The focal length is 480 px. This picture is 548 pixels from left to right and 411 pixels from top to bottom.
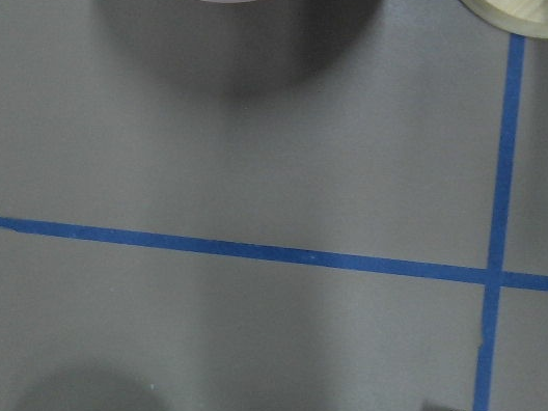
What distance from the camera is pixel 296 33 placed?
1.056 feet

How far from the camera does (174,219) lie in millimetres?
336

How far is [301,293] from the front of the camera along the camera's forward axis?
32.5 cm

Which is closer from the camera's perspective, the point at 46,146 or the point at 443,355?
the point at 443,355

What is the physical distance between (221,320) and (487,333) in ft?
0.58

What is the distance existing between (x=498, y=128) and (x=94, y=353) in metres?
0.32

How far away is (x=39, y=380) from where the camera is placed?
35.2 cm

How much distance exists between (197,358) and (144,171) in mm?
135

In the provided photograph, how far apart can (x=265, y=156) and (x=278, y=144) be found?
1.2 centimetres

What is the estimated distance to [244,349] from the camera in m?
0.33

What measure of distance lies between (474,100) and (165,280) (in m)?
0.24

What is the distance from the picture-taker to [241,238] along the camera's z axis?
1.081 feet

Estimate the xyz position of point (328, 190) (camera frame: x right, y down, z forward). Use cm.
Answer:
(3.7, -1.0, 32.1)

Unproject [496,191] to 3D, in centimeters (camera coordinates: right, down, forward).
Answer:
(14.4, -0.9, 30.6)

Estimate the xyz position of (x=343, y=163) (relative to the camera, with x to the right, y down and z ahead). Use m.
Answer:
(0.046, -0.028, 0.319)

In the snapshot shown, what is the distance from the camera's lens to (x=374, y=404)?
319 mm

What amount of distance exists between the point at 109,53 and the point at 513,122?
0.28 metres

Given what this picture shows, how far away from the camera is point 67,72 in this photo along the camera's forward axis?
0.34m

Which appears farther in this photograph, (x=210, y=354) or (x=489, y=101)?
(x=210, y=354)

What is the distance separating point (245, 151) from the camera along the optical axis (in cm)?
32.8
